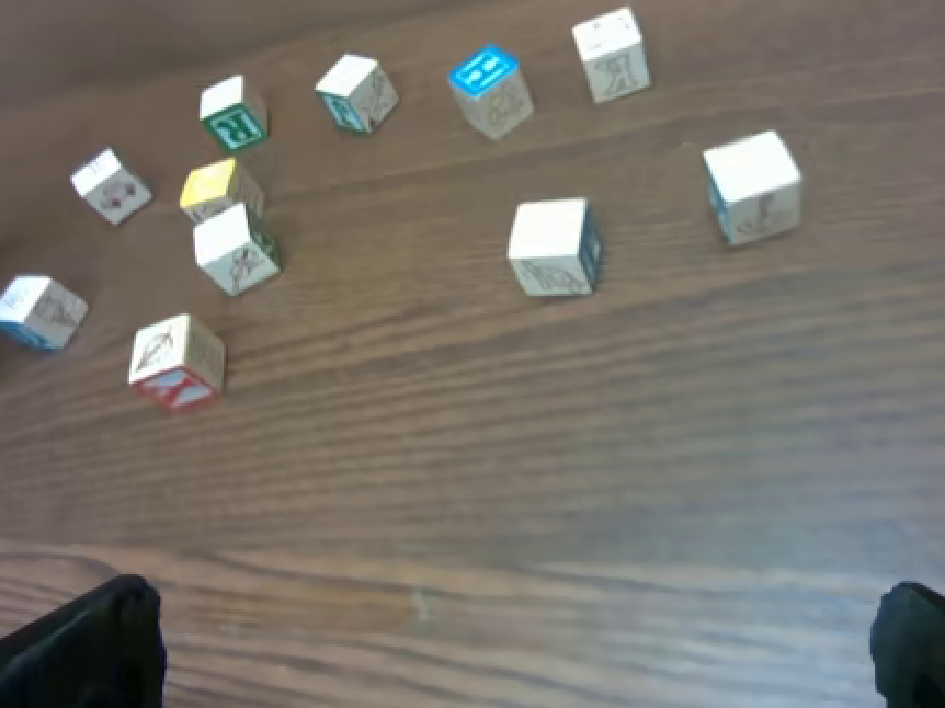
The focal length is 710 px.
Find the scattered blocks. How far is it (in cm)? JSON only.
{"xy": [553, 246], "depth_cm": 28.9}
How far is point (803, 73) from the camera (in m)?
0.338
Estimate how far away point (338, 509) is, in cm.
29.0
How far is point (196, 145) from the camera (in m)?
0.479
